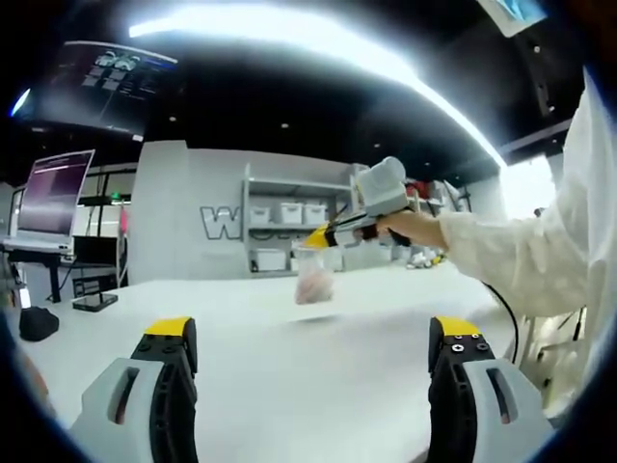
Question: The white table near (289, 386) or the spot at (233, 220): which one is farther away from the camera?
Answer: spot at (233, 220)

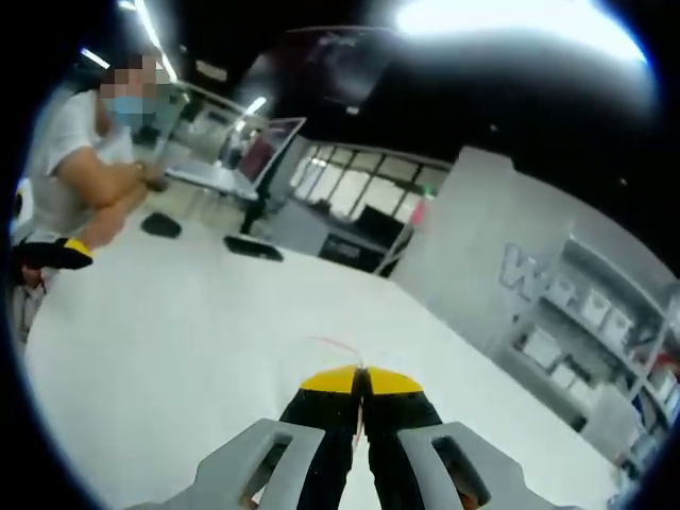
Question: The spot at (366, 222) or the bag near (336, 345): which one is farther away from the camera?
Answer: spot at (366, 222)

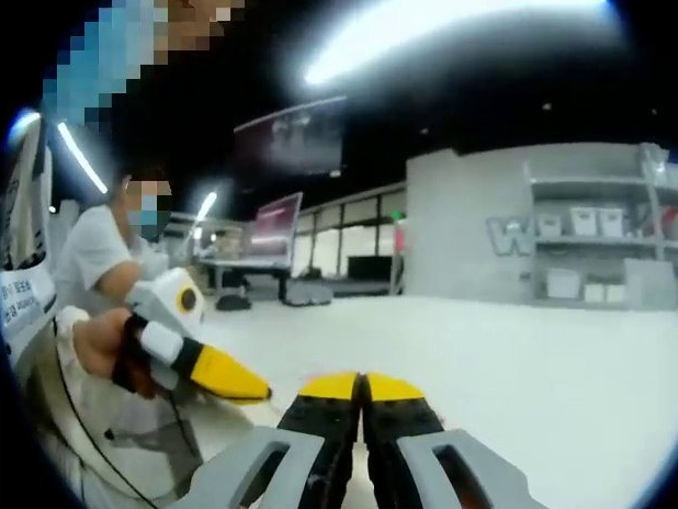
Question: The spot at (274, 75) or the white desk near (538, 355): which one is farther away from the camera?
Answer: spot at (274, 75)

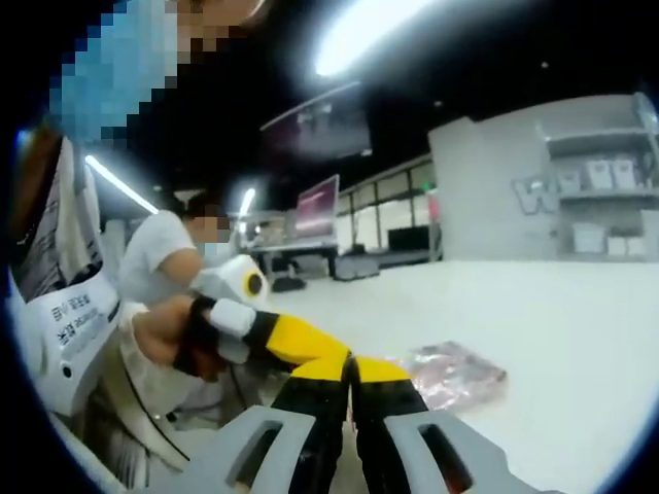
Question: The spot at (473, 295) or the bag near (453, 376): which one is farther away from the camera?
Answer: spot at (473, 295)

